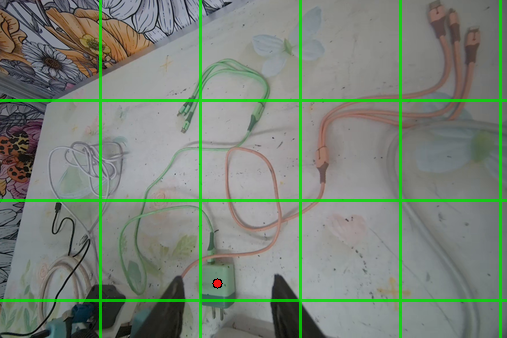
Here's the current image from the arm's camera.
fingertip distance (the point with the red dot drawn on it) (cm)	16.5
